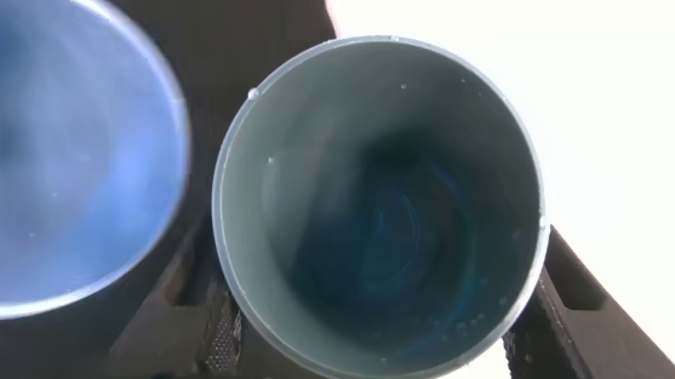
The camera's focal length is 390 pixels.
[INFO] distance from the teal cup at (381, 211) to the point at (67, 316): 6.6 in.
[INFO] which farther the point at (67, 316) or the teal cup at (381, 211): The point at (67, 316).
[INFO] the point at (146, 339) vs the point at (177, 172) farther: The point at (177, 172).
